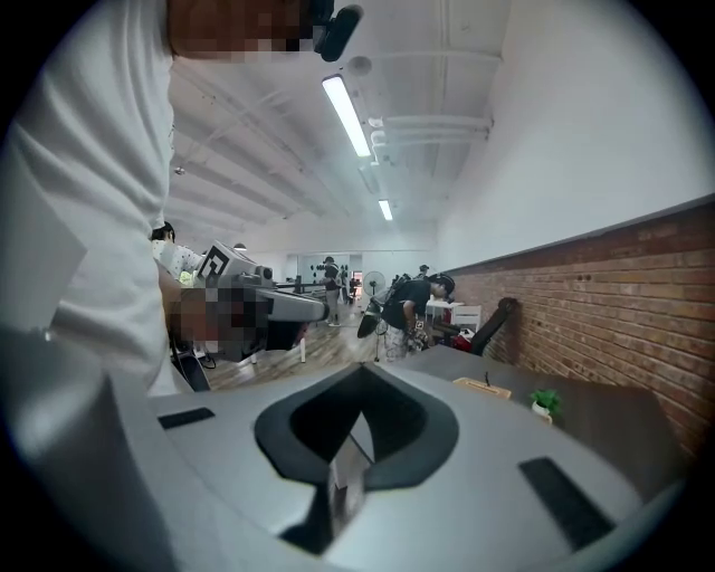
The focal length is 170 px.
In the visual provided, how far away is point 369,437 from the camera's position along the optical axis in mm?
363

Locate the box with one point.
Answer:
(484,387)

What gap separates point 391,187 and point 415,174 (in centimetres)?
62.4

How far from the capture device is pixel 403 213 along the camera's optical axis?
465.6cm

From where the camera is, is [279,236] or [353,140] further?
[279,236]

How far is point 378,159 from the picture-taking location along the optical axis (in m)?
2.01

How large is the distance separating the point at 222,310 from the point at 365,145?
244.0 centimetres

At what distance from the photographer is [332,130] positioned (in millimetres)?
2112

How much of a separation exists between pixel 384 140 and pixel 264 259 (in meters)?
6.04

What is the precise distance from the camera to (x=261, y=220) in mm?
5807

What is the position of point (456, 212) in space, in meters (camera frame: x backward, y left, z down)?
(-2.875, -1.800, -1.348)

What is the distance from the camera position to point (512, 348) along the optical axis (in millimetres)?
1279

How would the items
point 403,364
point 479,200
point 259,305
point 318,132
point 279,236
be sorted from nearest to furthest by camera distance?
point 259,305 < point 403,364 < point 479,200 < point 318,132 < point 279,236

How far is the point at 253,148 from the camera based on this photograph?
2.31 meters

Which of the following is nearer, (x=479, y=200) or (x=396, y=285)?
(x=396, y=285)

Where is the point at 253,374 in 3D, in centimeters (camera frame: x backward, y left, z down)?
(-173.4, 137.3, 115.4)

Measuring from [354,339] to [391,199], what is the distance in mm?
3305

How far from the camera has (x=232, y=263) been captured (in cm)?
19.1
